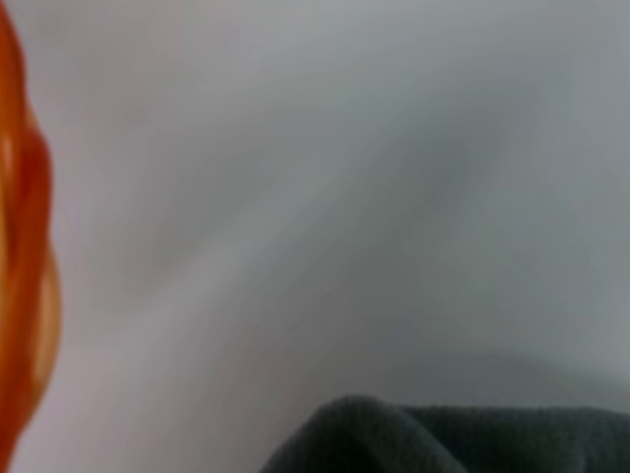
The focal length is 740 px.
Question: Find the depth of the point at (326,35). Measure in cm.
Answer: 25.7 cm.

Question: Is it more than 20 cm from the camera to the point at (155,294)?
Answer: Yes.

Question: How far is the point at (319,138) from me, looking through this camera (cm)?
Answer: 25.3 cm.

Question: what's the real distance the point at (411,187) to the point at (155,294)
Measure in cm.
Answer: 9.3 cm.

